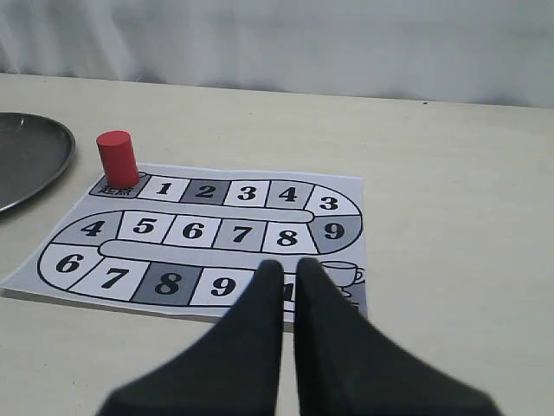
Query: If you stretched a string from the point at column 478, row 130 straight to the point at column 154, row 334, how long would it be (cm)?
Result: ~50.7 cm
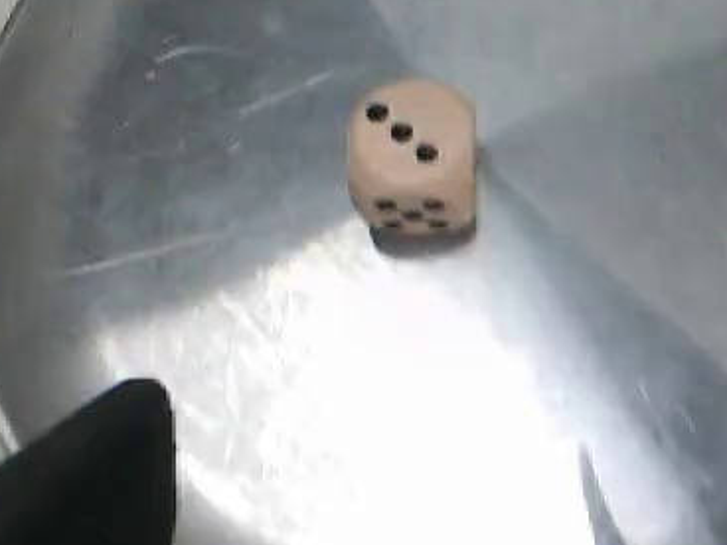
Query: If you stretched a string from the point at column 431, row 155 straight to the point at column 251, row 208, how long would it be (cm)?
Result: ~5.2 cm
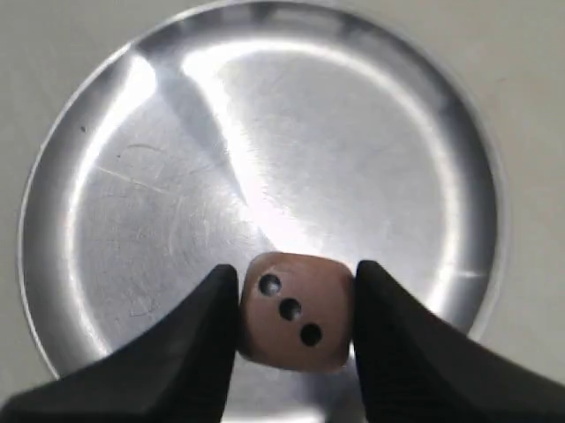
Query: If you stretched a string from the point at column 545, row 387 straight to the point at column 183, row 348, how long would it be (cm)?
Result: ~5.5 cm
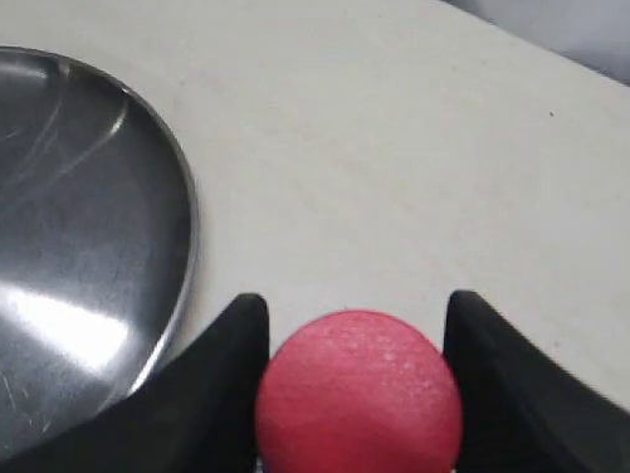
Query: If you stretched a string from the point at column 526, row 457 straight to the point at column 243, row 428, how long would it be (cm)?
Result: ~4.3 cm
